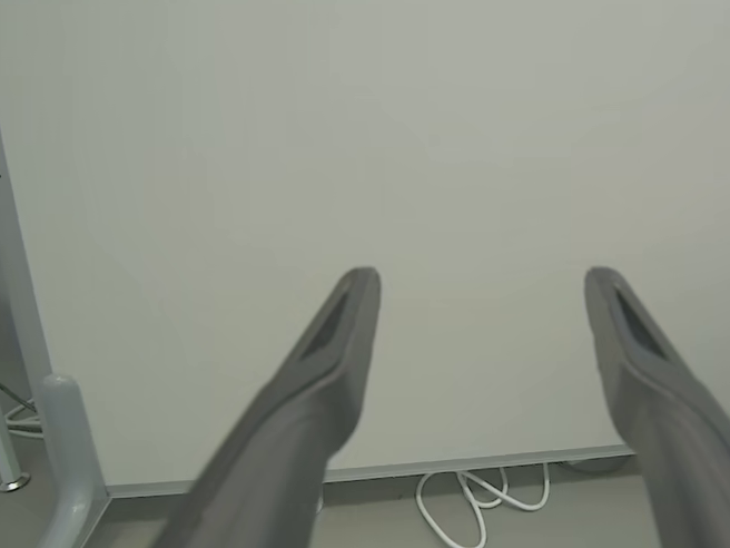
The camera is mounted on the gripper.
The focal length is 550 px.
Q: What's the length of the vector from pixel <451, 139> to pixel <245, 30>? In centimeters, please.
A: It comes to 23.2 centimeters.
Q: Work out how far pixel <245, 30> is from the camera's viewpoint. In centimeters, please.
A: Close to 56.8 centimeters.
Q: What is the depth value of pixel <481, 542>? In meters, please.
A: 0.731 meters or so.
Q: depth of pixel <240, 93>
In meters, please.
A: About 0.592 meters from the camera.
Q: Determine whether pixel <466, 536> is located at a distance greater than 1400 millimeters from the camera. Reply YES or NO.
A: NO.
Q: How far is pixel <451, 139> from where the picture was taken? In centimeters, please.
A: I'd estimate 59.6 centimeters.
